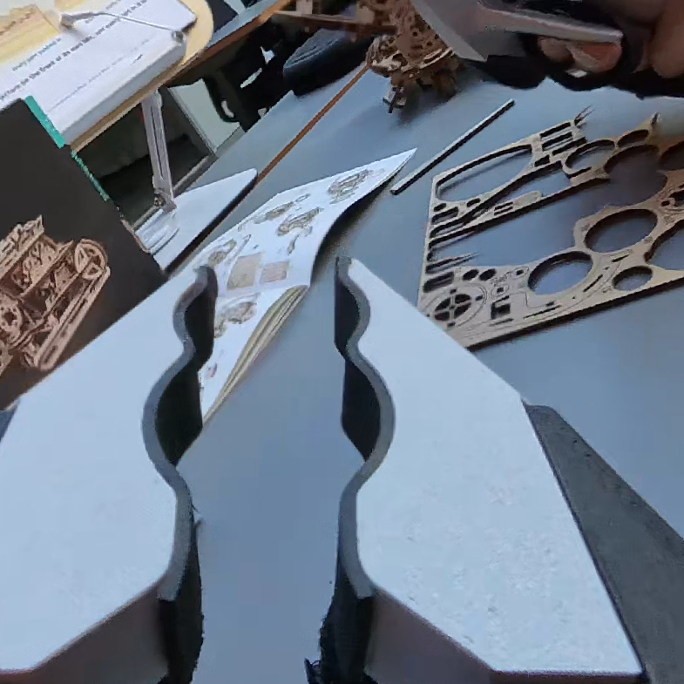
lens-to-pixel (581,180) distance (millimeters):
324
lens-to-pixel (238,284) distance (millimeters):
447
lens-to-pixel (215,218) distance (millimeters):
622
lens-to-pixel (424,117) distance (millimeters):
533
